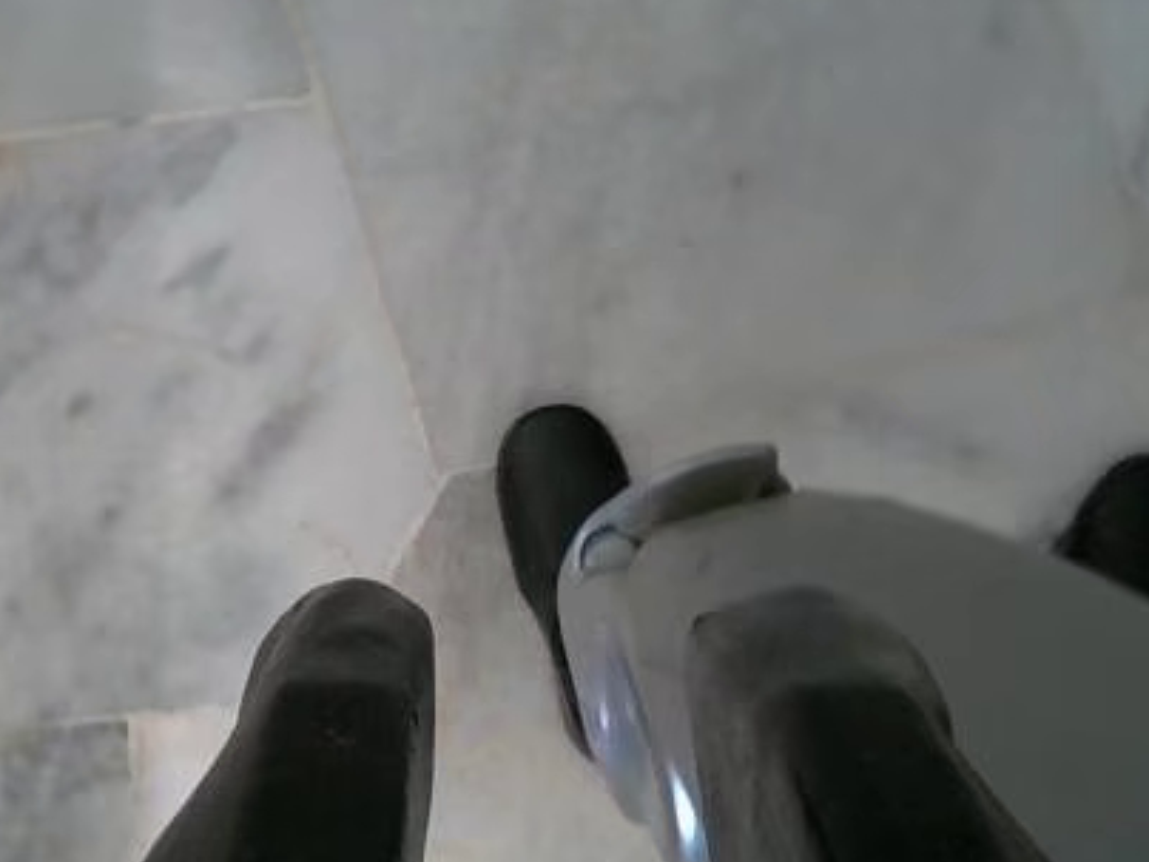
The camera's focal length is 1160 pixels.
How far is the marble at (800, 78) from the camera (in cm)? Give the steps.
Physical size ≈ 37.5 cm
Edge pixels: (364, 208), (1048, 5)
Apparent size = sqrt((1048 - 364)^2 + (208 - 5)^2) = 713 px
Distance = focal length * physical size / apparent size = 1160 * 37.5 / 713 = 61.0 cm
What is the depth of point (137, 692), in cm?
63.9
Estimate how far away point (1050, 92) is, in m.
0.60
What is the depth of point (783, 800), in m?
0.07
